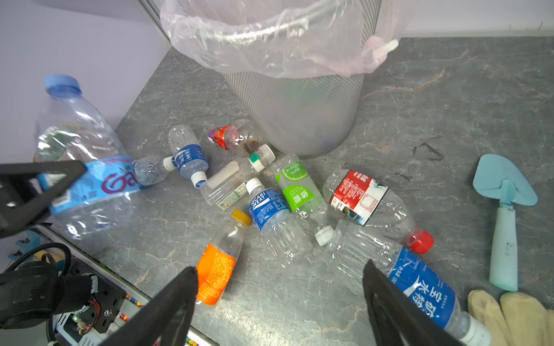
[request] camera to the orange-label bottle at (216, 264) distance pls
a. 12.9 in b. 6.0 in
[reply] a
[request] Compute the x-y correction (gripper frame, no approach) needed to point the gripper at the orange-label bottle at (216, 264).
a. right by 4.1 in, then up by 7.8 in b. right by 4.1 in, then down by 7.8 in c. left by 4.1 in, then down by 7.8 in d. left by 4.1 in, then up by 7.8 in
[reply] c
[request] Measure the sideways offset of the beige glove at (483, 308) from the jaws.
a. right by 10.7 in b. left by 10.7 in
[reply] a
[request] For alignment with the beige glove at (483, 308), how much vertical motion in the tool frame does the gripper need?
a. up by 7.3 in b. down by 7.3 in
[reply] b
